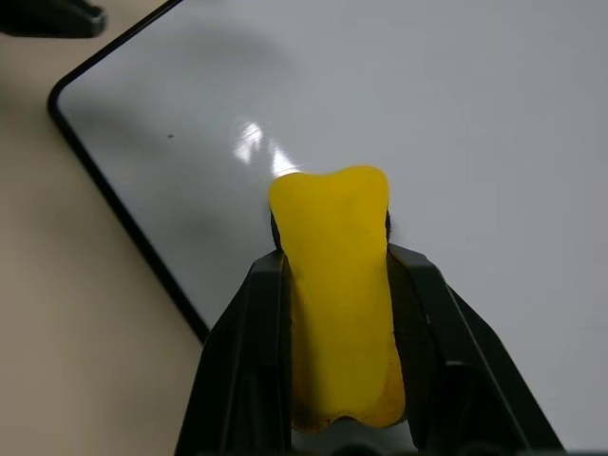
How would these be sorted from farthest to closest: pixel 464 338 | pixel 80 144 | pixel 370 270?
pixel 80 144 > pixel 370 270 > pixel 464 338

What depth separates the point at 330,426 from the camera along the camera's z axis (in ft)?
0.261

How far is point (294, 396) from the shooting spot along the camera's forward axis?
0.083 metres

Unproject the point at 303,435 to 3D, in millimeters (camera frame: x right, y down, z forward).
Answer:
(1, 42, 75)

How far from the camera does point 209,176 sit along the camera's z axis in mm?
126

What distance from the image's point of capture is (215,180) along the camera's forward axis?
0.125 m

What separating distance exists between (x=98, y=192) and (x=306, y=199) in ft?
0.244

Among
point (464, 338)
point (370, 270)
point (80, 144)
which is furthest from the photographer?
point (80, 144)

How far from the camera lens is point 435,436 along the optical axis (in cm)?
6.9

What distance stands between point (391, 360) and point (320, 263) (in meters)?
0.028

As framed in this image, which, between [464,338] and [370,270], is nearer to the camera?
[464,338]

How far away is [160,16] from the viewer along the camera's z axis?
0.484 feet

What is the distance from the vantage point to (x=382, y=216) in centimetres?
10.2

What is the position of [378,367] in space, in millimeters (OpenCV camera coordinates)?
(18, 32, 85)

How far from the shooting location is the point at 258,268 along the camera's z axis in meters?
0.086

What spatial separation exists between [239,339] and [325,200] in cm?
4.8

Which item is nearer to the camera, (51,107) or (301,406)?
(301,406)

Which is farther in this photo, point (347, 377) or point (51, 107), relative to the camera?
point (51, 107)

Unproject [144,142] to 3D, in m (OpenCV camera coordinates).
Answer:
(-0.054, -0.030, 0.131)

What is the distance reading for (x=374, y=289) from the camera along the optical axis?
9.2 cm

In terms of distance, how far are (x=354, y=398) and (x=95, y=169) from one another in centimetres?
11.1

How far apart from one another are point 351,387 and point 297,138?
0.082 metres
